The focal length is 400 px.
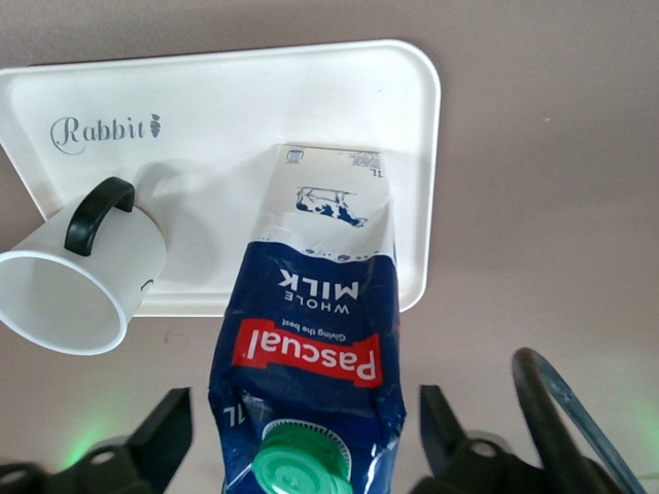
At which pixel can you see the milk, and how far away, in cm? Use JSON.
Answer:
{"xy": [318, 308], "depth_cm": 16.3}

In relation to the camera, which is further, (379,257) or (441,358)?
(441,358)

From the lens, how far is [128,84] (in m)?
0.26

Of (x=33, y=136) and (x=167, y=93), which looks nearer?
(x=167, y=93)

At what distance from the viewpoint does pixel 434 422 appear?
4.98 inches

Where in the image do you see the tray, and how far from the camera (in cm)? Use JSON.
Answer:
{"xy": [206, 113], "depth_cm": 26.5}

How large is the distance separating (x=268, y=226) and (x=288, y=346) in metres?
0.07

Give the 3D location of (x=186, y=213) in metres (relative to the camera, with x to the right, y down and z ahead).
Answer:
(-0.114, -0.027, 0.311)

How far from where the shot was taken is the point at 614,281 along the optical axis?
331 mm

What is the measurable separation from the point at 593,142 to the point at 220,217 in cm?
27.1

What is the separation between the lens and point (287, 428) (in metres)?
0.13

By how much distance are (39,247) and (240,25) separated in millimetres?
179

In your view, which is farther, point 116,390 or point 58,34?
point 116,390

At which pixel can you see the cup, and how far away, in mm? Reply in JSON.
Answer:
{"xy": [83, 289], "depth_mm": 284}

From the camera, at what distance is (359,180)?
9.49 inches

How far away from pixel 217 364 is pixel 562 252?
0.951 ft

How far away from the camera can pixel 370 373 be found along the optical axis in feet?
0.47

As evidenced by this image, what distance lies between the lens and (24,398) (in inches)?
19.30

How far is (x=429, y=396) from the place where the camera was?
5.37 inches

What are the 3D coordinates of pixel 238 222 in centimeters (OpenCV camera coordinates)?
(-7.4, -2.0, 31.4)
